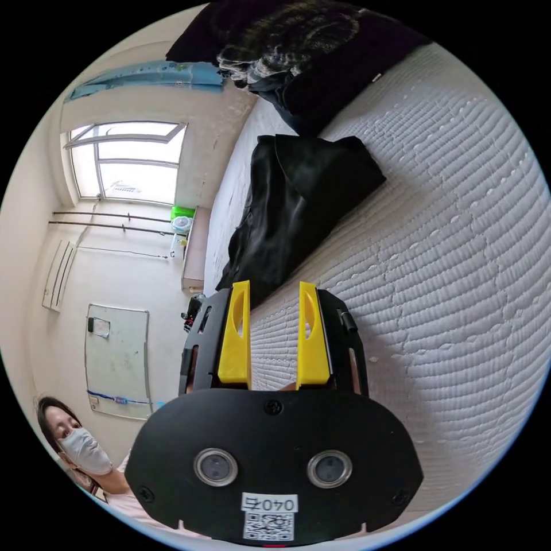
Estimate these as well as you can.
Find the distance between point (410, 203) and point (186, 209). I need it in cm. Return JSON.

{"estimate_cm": 315.0}

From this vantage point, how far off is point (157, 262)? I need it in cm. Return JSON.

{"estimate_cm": 212.5}

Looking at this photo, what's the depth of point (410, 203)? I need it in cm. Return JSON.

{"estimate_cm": 10.1}

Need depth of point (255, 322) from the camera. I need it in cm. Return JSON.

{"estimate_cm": 35.1}

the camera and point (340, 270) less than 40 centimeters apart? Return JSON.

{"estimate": true}

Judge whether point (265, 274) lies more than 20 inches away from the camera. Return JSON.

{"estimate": false}

